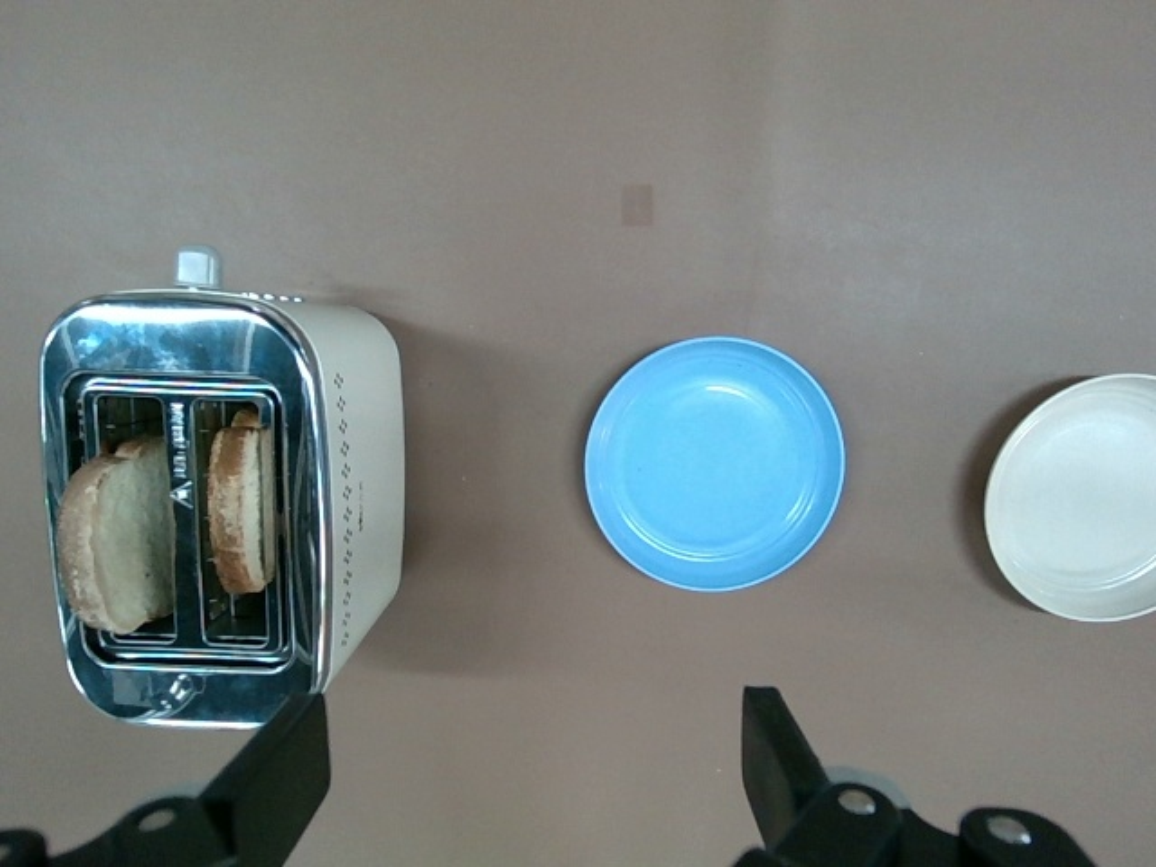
nearer item, the blue plate at (716, 459) vs the toaster at (138, 362): the toaster
the blue plate at (716, 459) measured width: 199mm
required jaw opening for the toasted slice at (114, 524): 61mm
the toasted slice at (114, 524) span: 94mm
the toasted slice at (114, 524) depth value: 361mm
